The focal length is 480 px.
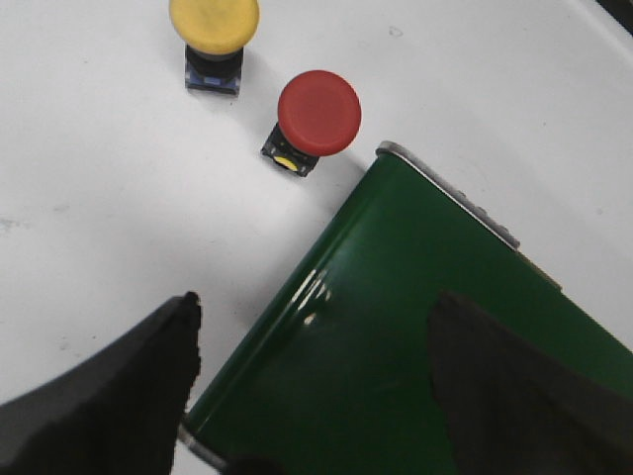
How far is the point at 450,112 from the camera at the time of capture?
30.9cm

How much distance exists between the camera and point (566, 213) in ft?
1.060

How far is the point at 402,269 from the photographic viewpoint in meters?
0.224

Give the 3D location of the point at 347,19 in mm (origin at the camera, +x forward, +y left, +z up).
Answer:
(299, -19, 120)

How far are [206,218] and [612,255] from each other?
268 mm

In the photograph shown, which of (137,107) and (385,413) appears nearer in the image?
(385,413)

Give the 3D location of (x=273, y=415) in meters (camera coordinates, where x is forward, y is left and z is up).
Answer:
(0.209, 0.019, -0.086)

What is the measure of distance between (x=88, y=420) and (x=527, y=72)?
12.94 inches

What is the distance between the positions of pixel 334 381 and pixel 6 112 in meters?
0.218

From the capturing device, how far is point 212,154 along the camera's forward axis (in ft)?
0.911

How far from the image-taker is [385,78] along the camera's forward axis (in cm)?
30.1

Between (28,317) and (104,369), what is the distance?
0.680ft

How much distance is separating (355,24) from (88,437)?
0.280 metres

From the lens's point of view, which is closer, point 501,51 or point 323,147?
point 323,147

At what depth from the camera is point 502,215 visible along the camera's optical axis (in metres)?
0.313

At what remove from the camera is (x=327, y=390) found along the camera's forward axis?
215 millimetres

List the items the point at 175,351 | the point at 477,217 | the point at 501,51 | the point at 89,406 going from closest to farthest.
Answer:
the point at 89,406 < the point at 175,351 < the point at 477,217 < the point at 501,51

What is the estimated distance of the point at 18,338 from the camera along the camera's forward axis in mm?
252

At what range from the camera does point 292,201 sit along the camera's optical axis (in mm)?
284

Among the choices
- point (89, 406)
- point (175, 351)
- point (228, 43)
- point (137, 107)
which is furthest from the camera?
point (137, 107)

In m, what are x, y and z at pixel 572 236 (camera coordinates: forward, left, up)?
(0.323, -0.168, -0.013)

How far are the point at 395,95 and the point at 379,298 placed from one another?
13.9 cm

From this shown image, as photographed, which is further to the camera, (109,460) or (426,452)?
(426,452)
